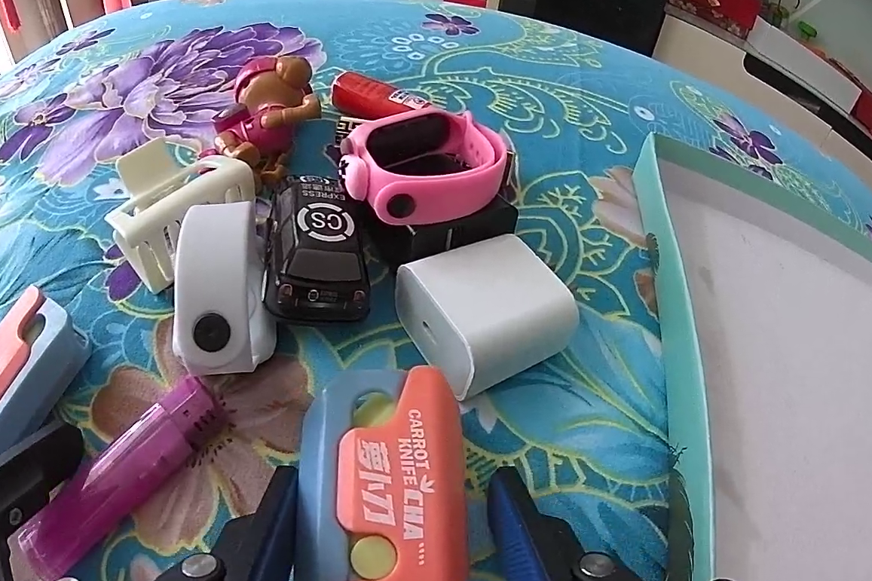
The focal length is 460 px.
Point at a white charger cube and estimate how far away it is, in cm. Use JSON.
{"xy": [485, 310], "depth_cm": 12.5}
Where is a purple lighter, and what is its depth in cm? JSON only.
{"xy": [123, 475], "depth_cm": 11.2}
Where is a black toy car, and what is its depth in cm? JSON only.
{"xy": [318, 264], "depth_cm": 12.8}
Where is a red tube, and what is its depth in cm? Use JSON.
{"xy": [375, 99], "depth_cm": 20.1}
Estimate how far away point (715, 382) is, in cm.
14.2
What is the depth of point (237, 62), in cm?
25.4
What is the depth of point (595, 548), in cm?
11.4
